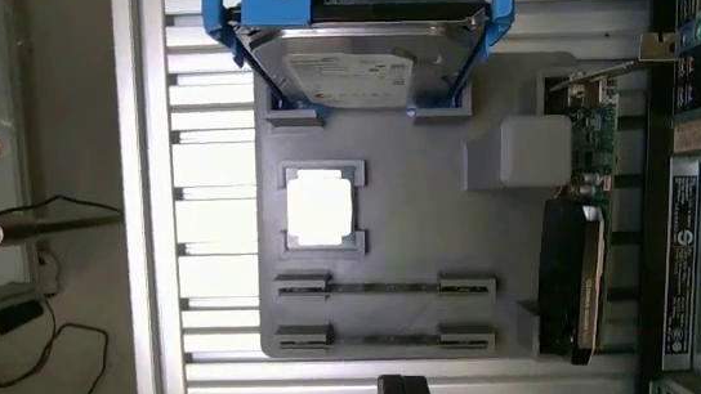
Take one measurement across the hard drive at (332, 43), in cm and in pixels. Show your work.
True size ~ 11.2 cm
Opposite edges: (224, 43), (494, 43)
Apparent size = 494 - 224 = 270 px
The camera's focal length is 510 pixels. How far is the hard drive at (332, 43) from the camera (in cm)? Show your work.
Distance = focal length * true size / apparent size = 510 * 11.2 / 270 = 21.2 cm
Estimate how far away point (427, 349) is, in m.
0.35
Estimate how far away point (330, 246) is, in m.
0.34
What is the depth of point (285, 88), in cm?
28.1
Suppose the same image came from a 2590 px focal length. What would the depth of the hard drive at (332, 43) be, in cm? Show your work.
Distance = focal length * true size / apparent size = 2590 * 11.2 / 270 = 107.4 cm
